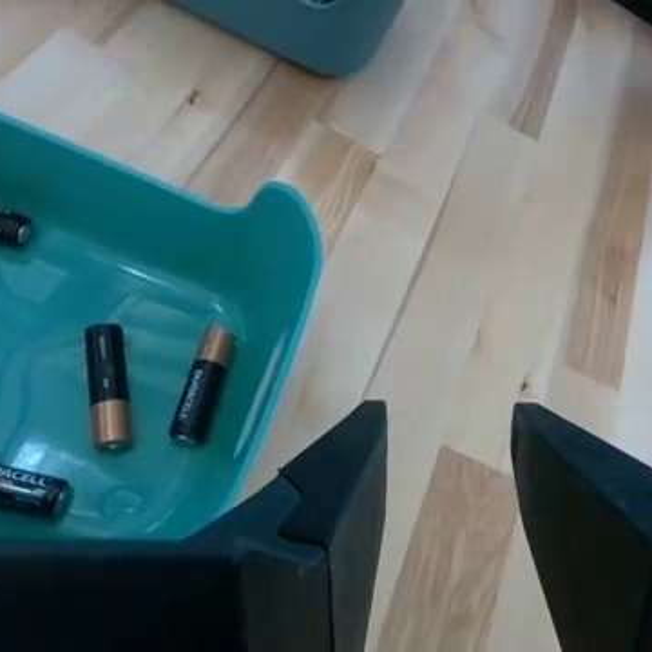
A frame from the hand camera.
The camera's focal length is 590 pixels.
Should the camera swing right or left to carry the teal tray at [145, 259] away from the centre of the view?
Right.

To put the teal tray at [145, 259] at the image centre by sliding the object itself, should it move right or left?
Right.

Which side of the image, right or left, is nearer to the black copper-ended battery at [189, 428]?
Left.

